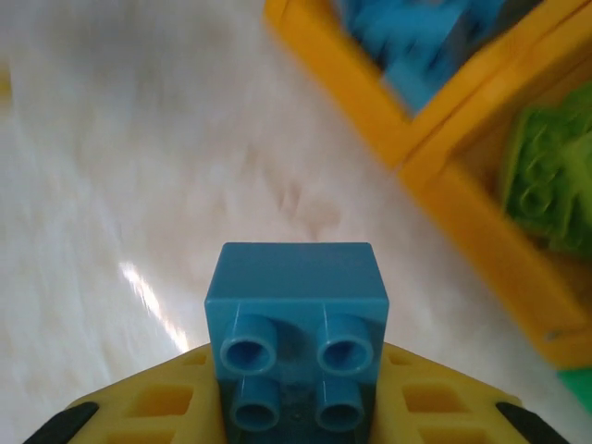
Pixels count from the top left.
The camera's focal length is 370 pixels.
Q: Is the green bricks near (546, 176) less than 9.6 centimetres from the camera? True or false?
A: false
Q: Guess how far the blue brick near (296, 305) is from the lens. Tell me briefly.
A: Roughly 6.6 centimetres from the viewpoint.
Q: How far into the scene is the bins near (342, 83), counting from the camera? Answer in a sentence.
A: I'd estimate 18.9 centimetres.
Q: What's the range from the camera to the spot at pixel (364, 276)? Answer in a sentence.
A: It's about 7.3 centimetres away.
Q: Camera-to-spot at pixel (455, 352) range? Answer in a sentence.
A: The spot at pixel (455, 352) sits about 20.2 centimetres away.
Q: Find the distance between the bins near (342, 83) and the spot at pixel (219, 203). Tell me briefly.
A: Approximately 10.5 centimetres.
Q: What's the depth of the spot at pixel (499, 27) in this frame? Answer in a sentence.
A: I'd say 18.6 centimetres.
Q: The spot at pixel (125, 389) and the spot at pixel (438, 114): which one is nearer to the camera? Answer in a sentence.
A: Pretty sure it's the spot at pixel (125, 389).
